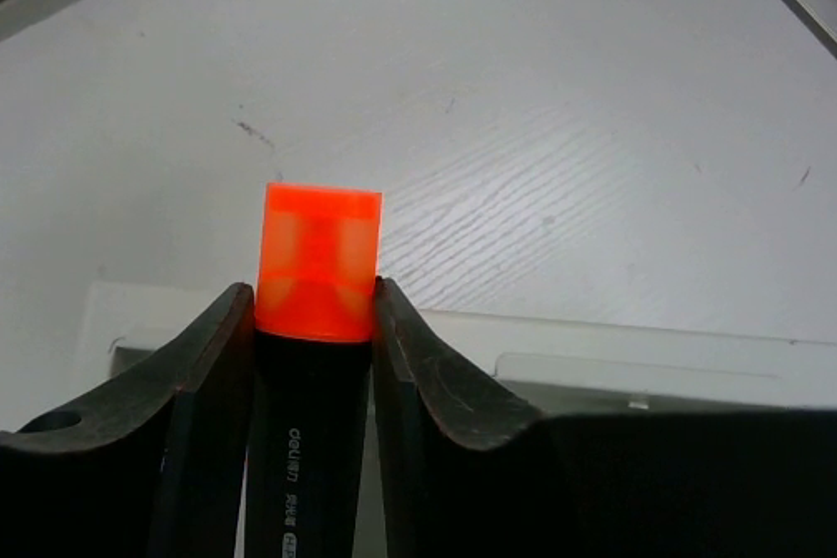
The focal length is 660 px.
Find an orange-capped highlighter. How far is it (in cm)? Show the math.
Position in the image: (319, 230)
Edges: (311, 339), (325, 188)
Size in the image = √((325 - 311)² + (339 - 188)²) = 152 px
Real size ≈ 3.0 cm
Depth = focal length · real size / size in the image = 660 · 3.0 / 152 = 13.0 cm
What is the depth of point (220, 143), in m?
0.323
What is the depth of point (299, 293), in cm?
13.1
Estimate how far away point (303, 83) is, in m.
0.329
